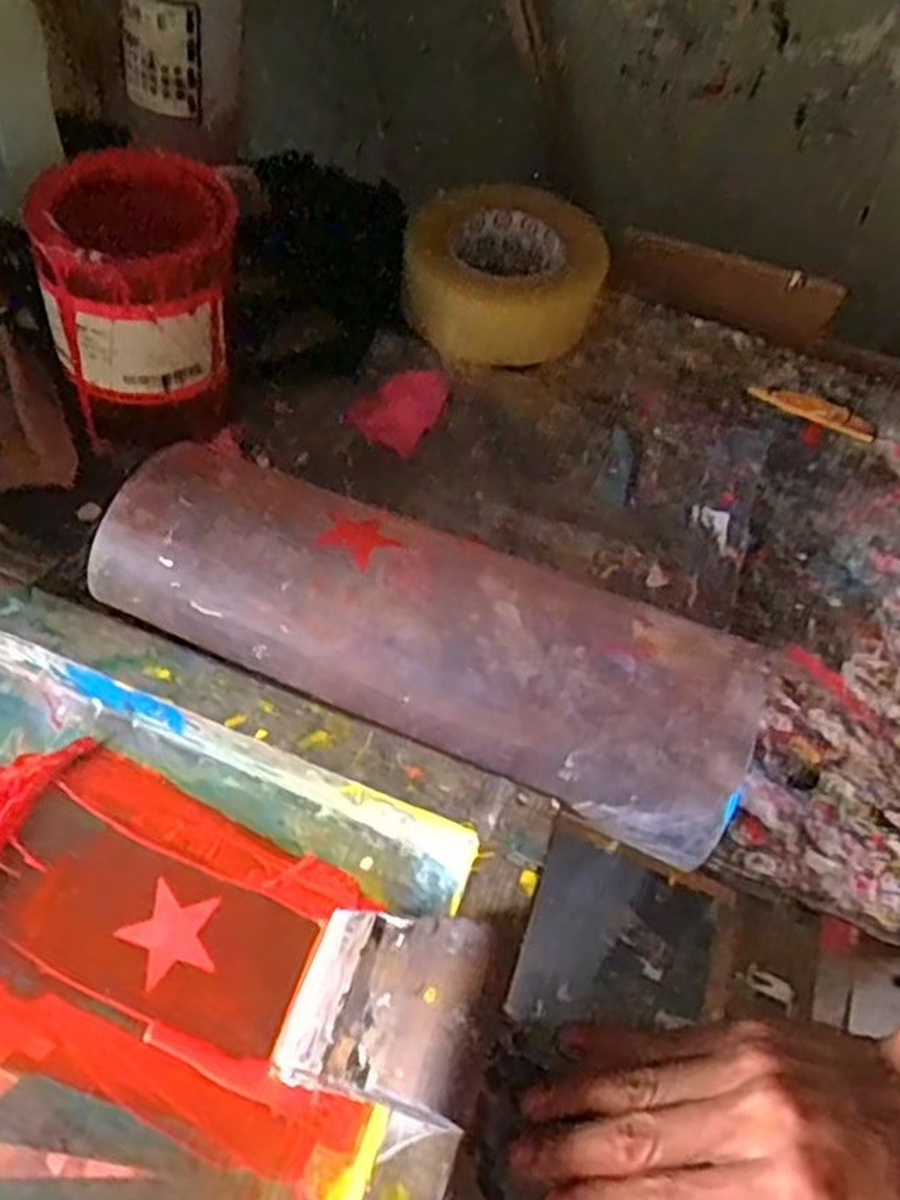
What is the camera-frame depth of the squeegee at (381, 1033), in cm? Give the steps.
Edge pixels: (471, 919), (416, 1120)
Actual size across the line of sight ≈ 7.4 cm
Apparent size = √((471 - 416)² + (1120 - 919)²) = 208 px
Focal length ≈ 890 px
Distance = focal length · actual size / apparent size = 890 · 7.4 / 208 = 31.7 cm
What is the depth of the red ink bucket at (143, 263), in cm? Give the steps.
Edge pixels: (130, 148), (130, 406)
Actual size across the line of sight ≈ 14.3 cm
Apparent size = 406 - 148 = 258 px
Distance = focal length · actual size / apparent size = 890 · 14.3 / 258 = 49.3 cm
